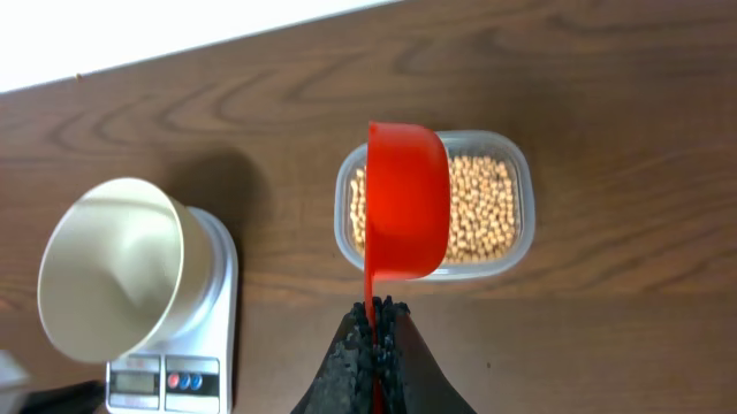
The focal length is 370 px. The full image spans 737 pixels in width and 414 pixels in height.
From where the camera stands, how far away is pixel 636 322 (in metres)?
0.31

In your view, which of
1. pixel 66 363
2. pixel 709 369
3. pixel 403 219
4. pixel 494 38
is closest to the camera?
pixel 403 219

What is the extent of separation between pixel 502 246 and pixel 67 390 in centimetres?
36.9

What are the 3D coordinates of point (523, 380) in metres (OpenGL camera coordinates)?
(0.136, -0.151, -0.318)

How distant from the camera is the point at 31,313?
0.48 m

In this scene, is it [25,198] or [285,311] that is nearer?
[285,311]

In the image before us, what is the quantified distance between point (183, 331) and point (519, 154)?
1.200ft

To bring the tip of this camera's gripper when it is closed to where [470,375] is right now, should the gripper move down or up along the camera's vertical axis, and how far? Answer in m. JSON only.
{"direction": "down", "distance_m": 0.117}

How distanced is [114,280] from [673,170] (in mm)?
566

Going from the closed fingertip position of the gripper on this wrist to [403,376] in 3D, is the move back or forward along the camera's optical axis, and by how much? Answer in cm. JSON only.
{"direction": "back", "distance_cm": 3.3}

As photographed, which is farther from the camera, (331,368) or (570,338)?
(570,338)

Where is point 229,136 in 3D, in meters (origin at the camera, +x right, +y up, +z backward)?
(-0.170, 0.086, -0.469)

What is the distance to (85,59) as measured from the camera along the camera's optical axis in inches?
21.39

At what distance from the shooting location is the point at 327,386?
2.52 inches

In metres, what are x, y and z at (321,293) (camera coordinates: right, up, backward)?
(-0.044, -0.092, -0.385)

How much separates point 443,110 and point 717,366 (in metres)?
0.32

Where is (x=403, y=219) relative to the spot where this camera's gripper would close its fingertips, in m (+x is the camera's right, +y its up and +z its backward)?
(0.010, 0.031, -0.002)

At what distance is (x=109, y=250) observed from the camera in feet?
1.33

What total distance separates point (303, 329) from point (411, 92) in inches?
11.02

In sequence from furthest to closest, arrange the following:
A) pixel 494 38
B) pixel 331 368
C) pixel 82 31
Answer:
pixel 82 31, pixel 494 38, pixel 331 368

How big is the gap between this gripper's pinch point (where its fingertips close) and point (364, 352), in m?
0.02

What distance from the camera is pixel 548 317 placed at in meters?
0.33

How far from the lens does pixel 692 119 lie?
0.34 metres

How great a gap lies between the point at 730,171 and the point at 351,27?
408 millimetres

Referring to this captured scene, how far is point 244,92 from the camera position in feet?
1.57

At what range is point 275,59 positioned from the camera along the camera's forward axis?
48.0 cm

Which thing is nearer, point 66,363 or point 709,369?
point 709,369
